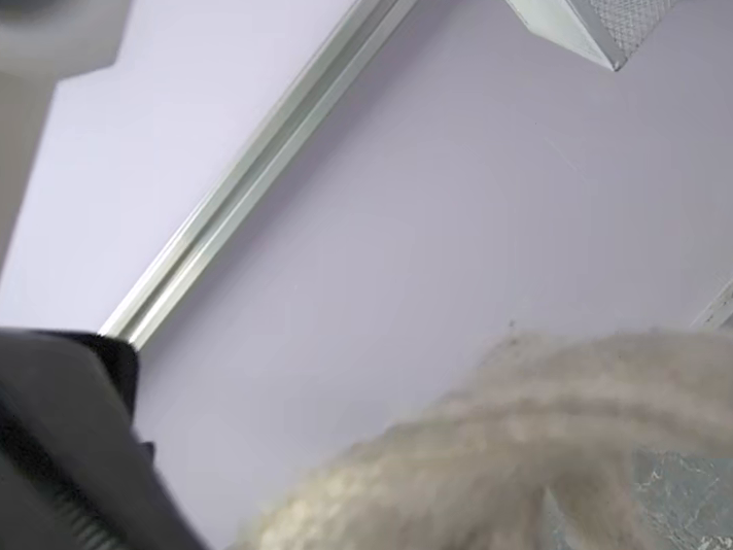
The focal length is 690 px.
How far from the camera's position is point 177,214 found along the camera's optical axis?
0.56 metres

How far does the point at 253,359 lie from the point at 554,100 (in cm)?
32.6

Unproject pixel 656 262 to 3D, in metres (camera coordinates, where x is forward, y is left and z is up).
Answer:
(0.623, -0.275, 0.011)

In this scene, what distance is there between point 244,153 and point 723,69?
40.0cm

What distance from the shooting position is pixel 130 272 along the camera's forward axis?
22.73 inches

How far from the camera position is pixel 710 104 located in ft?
1.90

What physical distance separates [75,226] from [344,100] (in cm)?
22.1

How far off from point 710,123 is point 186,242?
44.7 centimetres

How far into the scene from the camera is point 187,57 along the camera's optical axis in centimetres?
52.6

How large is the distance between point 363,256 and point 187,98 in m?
0.17

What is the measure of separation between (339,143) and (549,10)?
197mm

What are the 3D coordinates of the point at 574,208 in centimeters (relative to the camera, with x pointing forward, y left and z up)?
(59.4, -18.6, 5.3)

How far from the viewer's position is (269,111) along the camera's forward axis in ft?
1.76

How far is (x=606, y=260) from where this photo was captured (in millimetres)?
615

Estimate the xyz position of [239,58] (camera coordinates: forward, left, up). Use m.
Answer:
(0.528, 0.086, 0.143)

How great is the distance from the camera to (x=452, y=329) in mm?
625

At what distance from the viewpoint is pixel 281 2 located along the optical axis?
0.52 m

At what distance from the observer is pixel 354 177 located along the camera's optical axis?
22.29 inches
